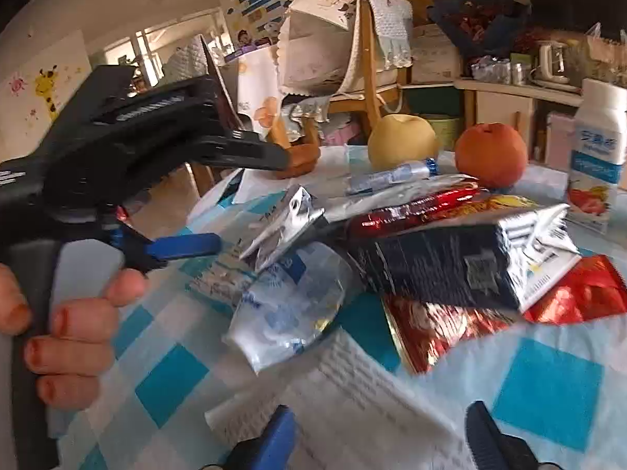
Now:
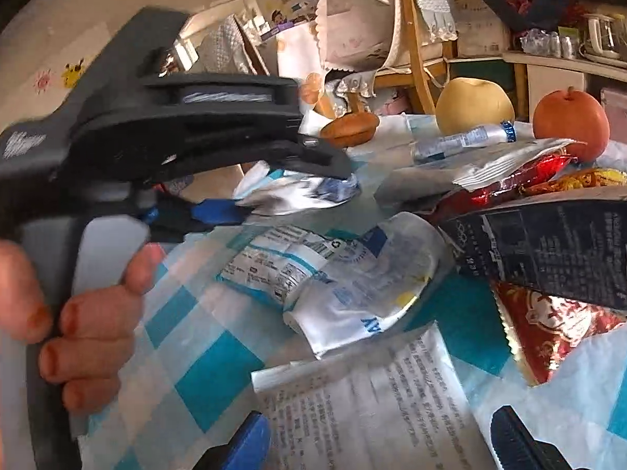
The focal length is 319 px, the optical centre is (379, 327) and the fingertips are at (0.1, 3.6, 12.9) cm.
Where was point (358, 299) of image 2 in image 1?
[284, 323]
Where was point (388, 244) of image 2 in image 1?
[307, 274]
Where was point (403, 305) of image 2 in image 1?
[321, 327]
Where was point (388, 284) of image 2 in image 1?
[308, 308]
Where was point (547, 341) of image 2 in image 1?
[425, 340]
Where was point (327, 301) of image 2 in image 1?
[260, 326]
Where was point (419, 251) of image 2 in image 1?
[333, 282]
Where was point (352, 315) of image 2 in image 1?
[282, 339]
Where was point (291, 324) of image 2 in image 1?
[230, 344]
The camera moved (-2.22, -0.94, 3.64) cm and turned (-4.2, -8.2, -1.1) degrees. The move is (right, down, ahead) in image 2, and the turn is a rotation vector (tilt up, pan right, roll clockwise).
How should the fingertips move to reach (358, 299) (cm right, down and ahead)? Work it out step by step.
Match in image 1: (284, 323)
Lens distortion: too large to triangulate
Estimated depth ≈ 16.4 cm
Right of the camera = (x - centre x) · depth / focal length = (358 - 379) · 16.4 / 319 = -1.1 cm
Down from the camera = (y - centre y) · depth / focal length = (299 - 327) · 16.4 / 319 = -1.4 cm
From the fingertips = (right, down, depth) - fingertips = (-1.1, -1.4, 16.4) - (0.1, 3.6, 12.9) = (-1.2, -5.0, 3.5) cm
Would closing now pinch that exact spot? no
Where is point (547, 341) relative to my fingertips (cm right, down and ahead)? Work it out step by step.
Match in image 1: (425, 340)
Lens distortion: too large to triangulate
Estimated depth ≈ 11.5 cm
Right of the camera ≈ 6.7 cm
Down from the camera ≈ 0.5 cm
From the fingertips = (right, down, depth) - fingertips = (6.7, 0.5, 11.5) - (0.1, 3.6, 12.9) = (6.6, -3.1, -1.4) cm
Would closing now pinch that exact spot? no
